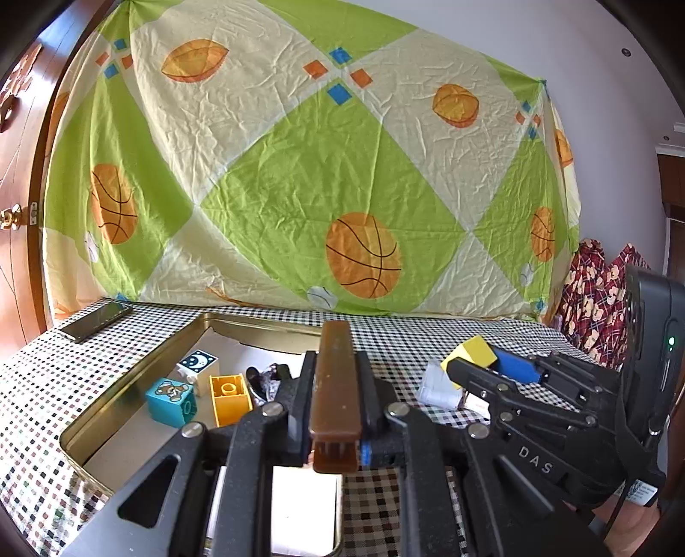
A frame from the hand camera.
Input: The point at (376, 163) further away than the point at (445, 381)?
Output: yes
Input: Check which of the point at (433, 376) and the point at (222, 272) is farther from the camera. Use a full sentence.
Output: From the camera's viewpoint, the farther of the point at (433, 376) and the point at (222, 272) is the point at (222, 272).
Input: So how far away from us is the point at (303, 220) in this picture? In inches, please. Roughly is fine. Use a full sentence.
Output: The camera depth at the point at (303, 220) is 17 inches.
Input: How far from the point at (222, 272) is the point at (445, 381)? In inches, please. Roughly is fine. Use a full sentence.
Output: Between the point at (445, 381) and the point at (222, 272), the distance is 16 inches.
Input: If I'm looking through this camera, how far away is the point at (338, 83)? In inches, please. Roughly is fine. Use a full sentence.
Output: The camera depth at the point at (338, 83) is 15 inches.
Input: How far do you reckon the point at (295, 291) is from the point at (376, 163)? In inches, please. Roughly is fine. Use a full sentence.
Output: The distance from the point at (295, 291) to the point at (376, 163) is 11 inches.
Input: The point at (303, 220) from the point at (338, 83), distance? In inches, please. Roughly is fine. Use a full sentence.
Output: The real-world distance between the point at (303, 220) and the point at (338, 83) is approximately 11 inches.
